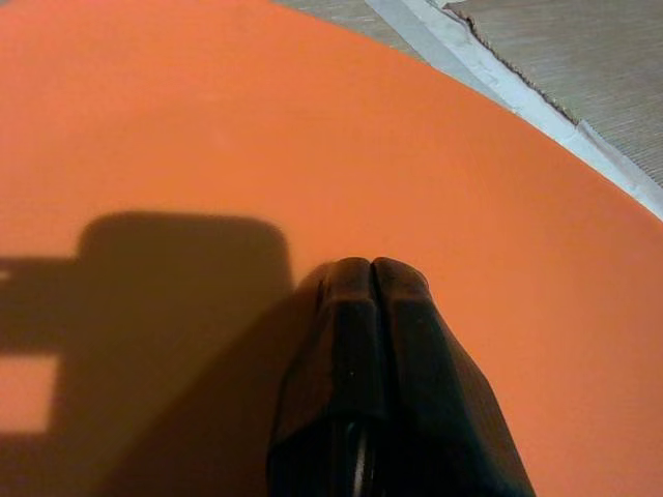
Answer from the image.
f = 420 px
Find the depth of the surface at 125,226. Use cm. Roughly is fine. 10 cm.
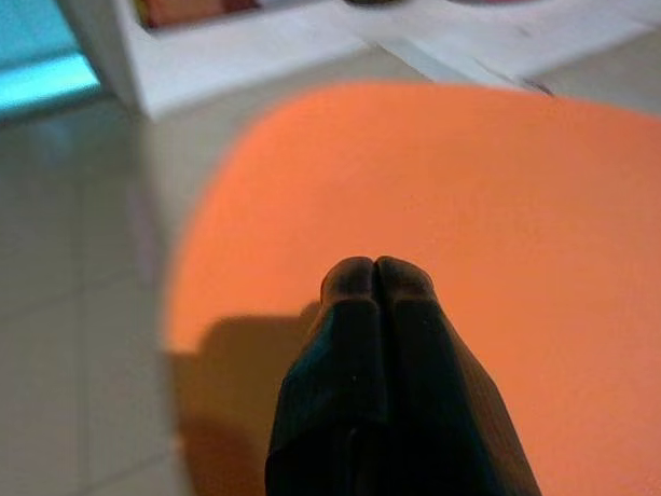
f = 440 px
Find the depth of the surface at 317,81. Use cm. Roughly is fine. 28 cm.
